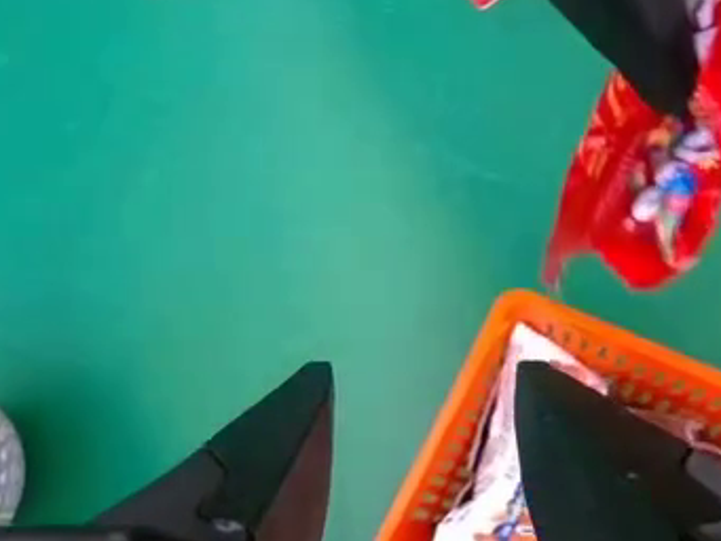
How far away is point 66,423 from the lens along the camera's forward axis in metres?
0.36

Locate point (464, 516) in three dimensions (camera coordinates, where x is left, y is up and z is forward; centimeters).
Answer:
(-3.6, -8.6, 23.8)

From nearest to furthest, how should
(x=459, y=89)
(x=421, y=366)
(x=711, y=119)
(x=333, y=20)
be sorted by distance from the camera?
1. (x=711, y=119)
2. (x=421, y=366)
3. (x=459, y=89)
4. (x=333, y=20)

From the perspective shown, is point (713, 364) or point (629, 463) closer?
point (629, 463)

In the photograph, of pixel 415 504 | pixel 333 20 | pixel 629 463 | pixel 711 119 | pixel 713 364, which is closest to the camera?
pixel 629 463

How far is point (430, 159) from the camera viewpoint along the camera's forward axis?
35.0cm

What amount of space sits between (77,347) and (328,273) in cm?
14.8

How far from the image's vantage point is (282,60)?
0.40 metres

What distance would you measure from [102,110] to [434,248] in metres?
0.23

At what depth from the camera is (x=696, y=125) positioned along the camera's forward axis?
0.444ft

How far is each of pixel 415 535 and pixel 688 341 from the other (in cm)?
14.2

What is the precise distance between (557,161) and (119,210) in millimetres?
243

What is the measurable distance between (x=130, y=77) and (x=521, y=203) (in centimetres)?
25.7

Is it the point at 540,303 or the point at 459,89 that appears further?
the point at 459,89

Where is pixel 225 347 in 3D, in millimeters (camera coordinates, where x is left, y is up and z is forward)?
(69, -39, 348)

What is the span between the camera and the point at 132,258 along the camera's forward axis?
38.2 cm

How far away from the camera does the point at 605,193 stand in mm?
141

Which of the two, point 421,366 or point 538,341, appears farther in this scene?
point 421,366

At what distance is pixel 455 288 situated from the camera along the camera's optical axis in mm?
324

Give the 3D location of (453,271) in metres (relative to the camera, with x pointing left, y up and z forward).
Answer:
(-0.044, -0.001, 0.327)

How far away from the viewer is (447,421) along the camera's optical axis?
0.25m

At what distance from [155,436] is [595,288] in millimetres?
225

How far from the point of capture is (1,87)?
45.7 centimetres
